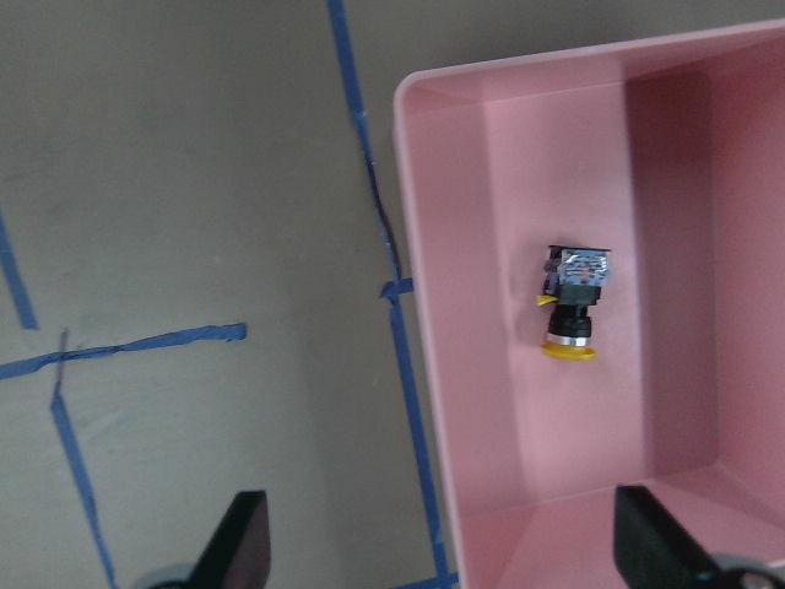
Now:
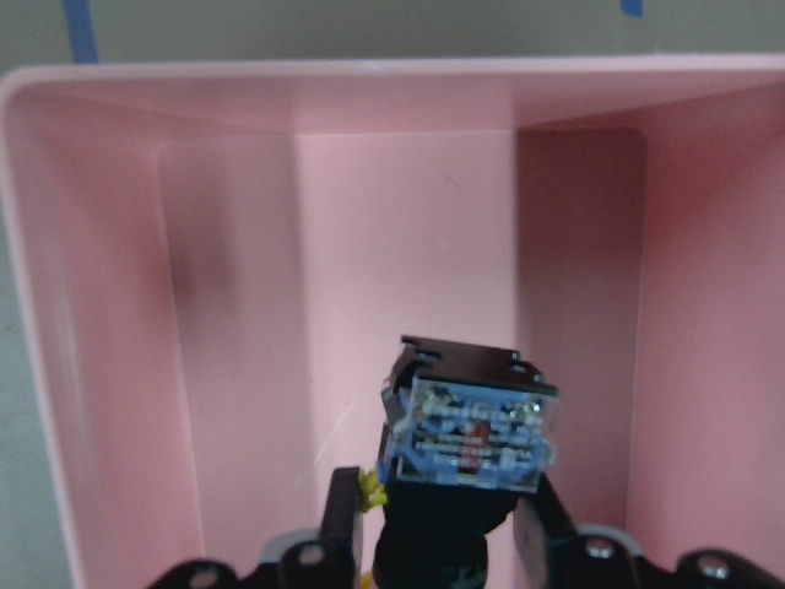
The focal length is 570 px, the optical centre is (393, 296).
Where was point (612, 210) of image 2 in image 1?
[689, 128]
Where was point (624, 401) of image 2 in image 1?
[708, 258]
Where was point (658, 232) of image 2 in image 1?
[721, 138]
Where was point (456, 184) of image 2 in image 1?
[587, 123]
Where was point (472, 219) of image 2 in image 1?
[599, 144]
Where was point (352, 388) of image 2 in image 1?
[529, 267]
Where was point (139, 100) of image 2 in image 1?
[444, 86]
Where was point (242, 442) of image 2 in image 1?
[461, 311]
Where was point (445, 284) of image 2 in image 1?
[585, 190]
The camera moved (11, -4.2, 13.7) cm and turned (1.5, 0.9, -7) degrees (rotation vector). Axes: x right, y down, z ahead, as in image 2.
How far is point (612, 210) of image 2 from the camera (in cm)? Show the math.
Match in image 1: (689, 128)
Lens distortion: small
Without the rotation = (689, 128) rotated by (-1.5, -0.9, 7) degrees = (693, 181)
Disparity in x = 693 - 612 = 81 px
Pixels from centre = 693 - 393 = 300 px
Depth = (focal length * move right - pixels from centre * move ahead) / disparity = (570 * 11 - 300 * 13.7) / 81 = (6270 - 4110) / 81 = 2160 / 81 = 26.7 cm
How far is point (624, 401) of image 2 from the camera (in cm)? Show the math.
Match in image 1: (708, 258)
Lens distortion: small
Without the rotation = (708, 258) rotated by (-1.5, -0.9, 7) degrees = (698, 311)
Disparity in y = 311 - 401 = -90 px
Pixels from centre = 311 - 296 = 15 px
Depth = (focal length * move down - pixels from centre * move ahead) / disparity = (570 * (-4.2) - 15 * 13.7) / (-90) = (-2394 - 205.5) / (-90) = -2599.5 / (-90) = 28.9 cm
